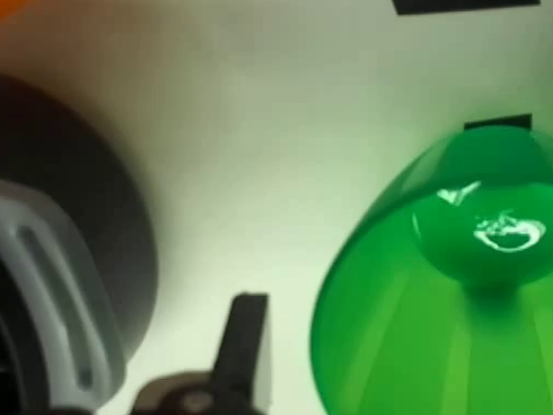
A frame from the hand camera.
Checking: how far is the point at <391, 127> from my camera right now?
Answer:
22.5 centimetres.
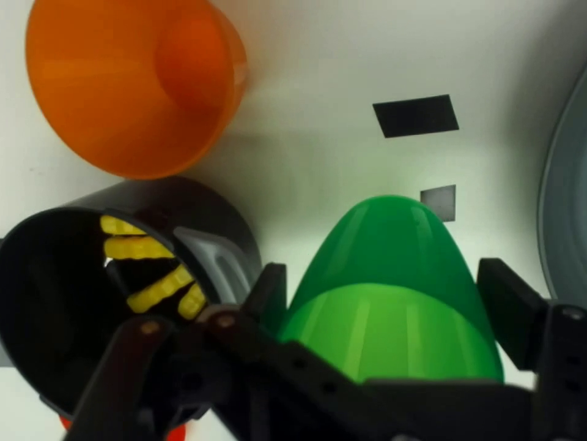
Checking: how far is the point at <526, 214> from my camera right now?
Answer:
23.8 centimetres.
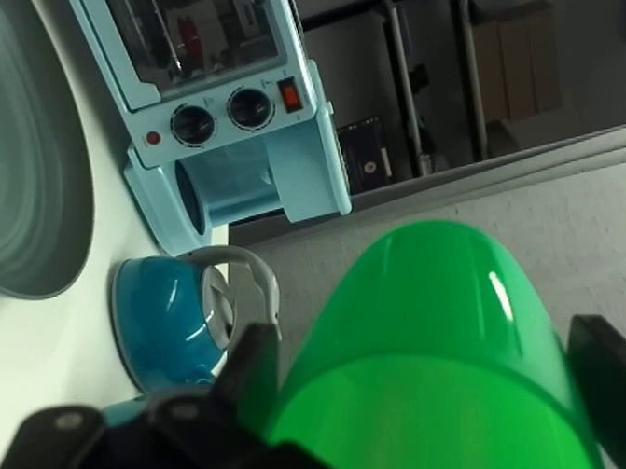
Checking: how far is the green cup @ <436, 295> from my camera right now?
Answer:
15.5 centimetres.
